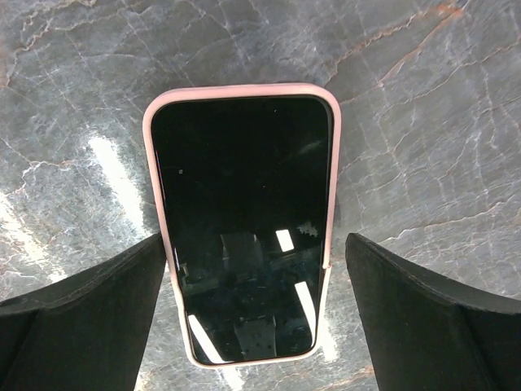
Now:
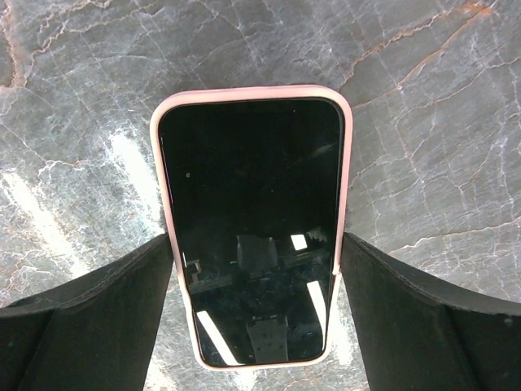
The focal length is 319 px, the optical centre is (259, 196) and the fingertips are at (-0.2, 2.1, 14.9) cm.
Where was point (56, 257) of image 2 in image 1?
[41, 260]
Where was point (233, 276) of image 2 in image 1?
[219, 279]
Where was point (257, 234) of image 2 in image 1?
[249, 231]
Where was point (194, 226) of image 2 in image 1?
[186, 225]
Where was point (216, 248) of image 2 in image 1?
[207, 246]
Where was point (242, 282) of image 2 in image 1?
[230, 283]
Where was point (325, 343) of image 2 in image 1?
[315, 337]
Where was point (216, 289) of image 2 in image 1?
[205, 291]
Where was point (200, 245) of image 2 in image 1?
[191, 243]
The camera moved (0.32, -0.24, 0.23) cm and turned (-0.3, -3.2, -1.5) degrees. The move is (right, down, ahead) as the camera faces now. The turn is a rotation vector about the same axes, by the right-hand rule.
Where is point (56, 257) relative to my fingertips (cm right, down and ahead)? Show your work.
In image 1: (41, 260)
Lens distortion: small
Without the rotation = (41, 260) rotated by (0.3, 3.2, 1.5) degrees = (65, 251)
Shift in x = 65 - 56 = 9 px, too small to triangulate
Depth ≈ 15.5 cm
Right of the camera = (x - centre x) * depth / focal length = (56 - 259) * 15.5 / 319 = -9.9 cm
Down from the camera = (y - centre y) * depth / focal length = (257 - 196) * 15.5 / 319 = 3.0 cm
Offset = (right, down, depth) - fingertips = (-9.9, 3.0, 15.5) - (-0.2, 2.1, 14.9) = (-9.7, 0.9, 0.6) cm
Between the fingers? no
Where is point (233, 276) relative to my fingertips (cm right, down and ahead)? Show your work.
In image 1: (219, 279)
Lens distortion: small
Without the rotation = (219, 279) rotated by (0.3, 3.2, 1.5) degrees = (235, 276)
Shift in x = 235 - 233 = 2 px, too small to triangulate
Depth ≈ 15.0 cm
Right of the camera = (x - centre x) * depth / focal length = (233 - 259) * 15.0 / 319 = -1.2 cm
Down from the camera = (y - centre y) * depth / focal length = (276 - 196) * 15.0 / 319 = 3.8 cm
Offset = (right, down, depth) - fingertips = (-1.2, 3.8, 15.0) - (-0.2, 2.1, 14.9) = (-1.0, 1.7, 0.1) cm
Between the fingers? maybe
